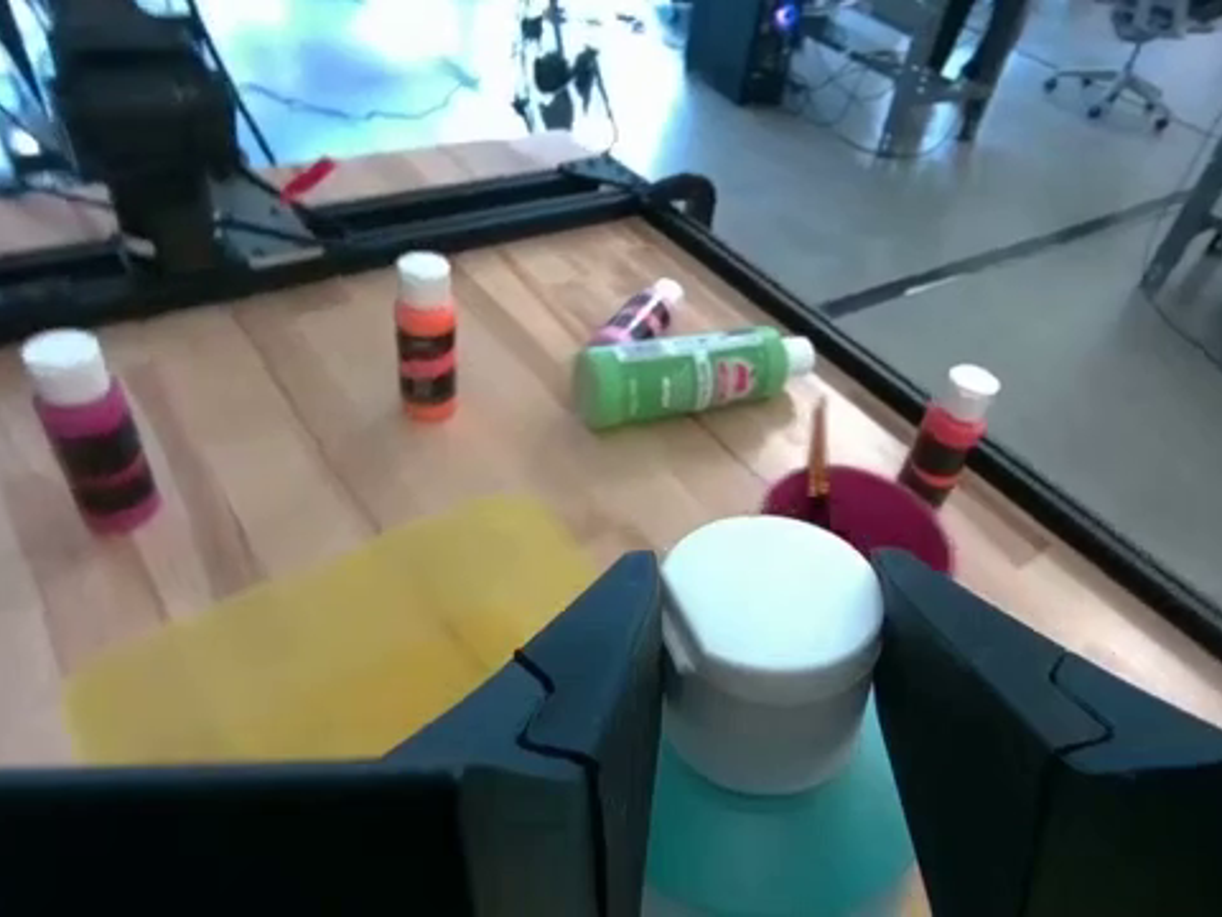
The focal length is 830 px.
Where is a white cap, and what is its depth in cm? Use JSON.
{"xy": [64, 365], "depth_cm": 34.5}
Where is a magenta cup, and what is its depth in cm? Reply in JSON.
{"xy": [879, 513], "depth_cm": 33.7}
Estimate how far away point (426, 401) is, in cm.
48.6
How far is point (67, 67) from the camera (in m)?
0.43
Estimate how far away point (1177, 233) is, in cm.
277.2
